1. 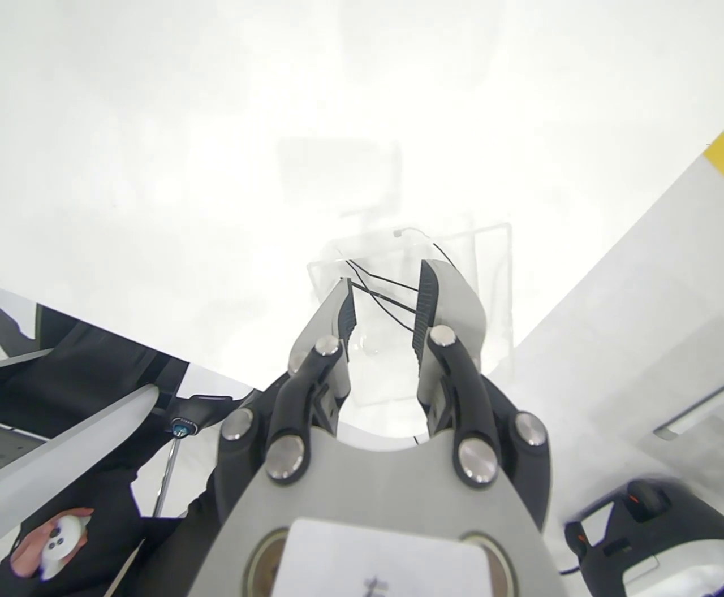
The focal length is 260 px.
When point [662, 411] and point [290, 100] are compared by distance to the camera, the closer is point [290, 100].
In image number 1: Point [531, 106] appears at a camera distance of thirteen centimetres.
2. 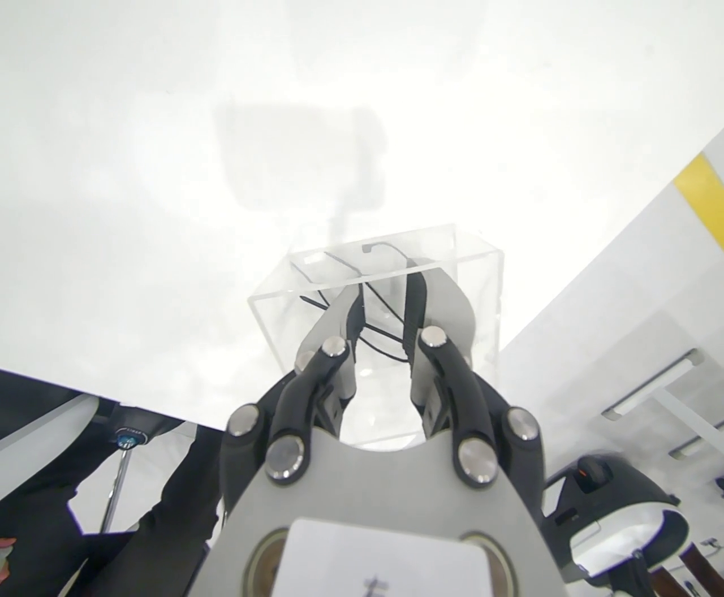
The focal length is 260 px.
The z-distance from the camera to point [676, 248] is eighty-nine centimetres.
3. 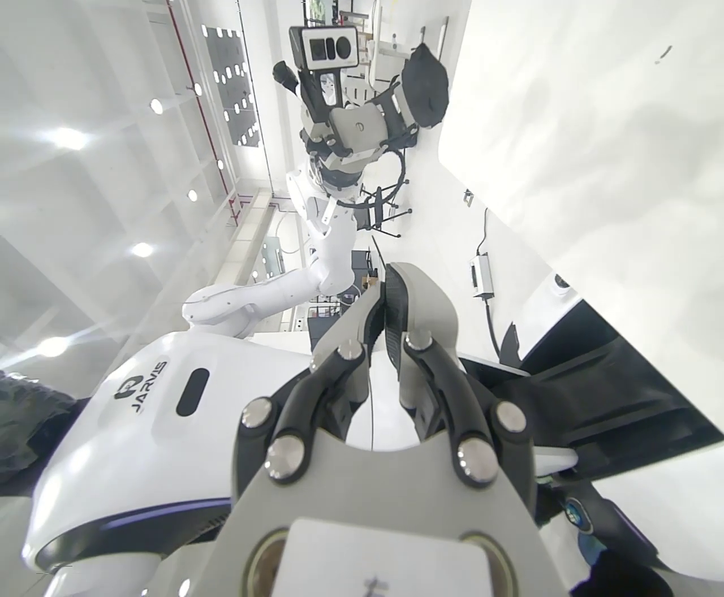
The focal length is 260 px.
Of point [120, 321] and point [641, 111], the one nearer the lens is point [641, 111].
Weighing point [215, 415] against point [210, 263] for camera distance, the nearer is point [215, 415].
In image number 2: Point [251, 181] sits eleven centimetres from the camera.
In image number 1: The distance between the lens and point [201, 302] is seventeen centimetres.
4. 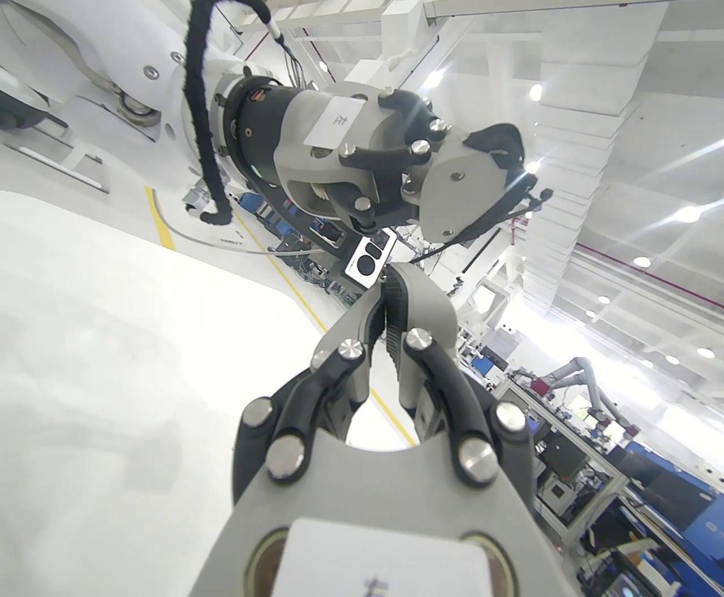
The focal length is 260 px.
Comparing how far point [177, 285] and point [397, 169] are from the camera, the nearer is point [397, 169].
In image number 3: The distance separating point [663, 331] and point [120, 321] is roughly five hundred eighty-six centimetres.
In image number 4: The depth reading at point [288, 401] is seven centimetres.
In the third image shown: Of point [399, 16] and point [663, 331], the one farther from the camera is point [399, 16].
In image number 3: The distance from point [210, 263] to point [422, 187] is five hundred twenty-eight centimetres.
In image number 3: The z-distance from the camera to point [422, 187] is two hundred seventy-nine centimetres.
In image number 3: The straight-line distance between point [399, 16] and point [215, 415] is four hundred fifty-nine centimetres.
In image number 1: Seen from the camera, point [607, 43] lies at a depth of twelve centimetres.
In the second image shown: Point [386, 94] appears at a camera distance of ten centimetres.
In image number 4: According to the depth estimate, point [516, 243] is six hundred eighty-eight centimetres from the camera.
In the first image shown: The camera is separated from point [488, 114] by thirteen centimetres.
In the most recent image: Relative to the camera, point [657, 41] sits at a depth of two hundred ninety-one centimetres.
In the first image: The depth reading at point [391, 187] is fourteen centimetres.
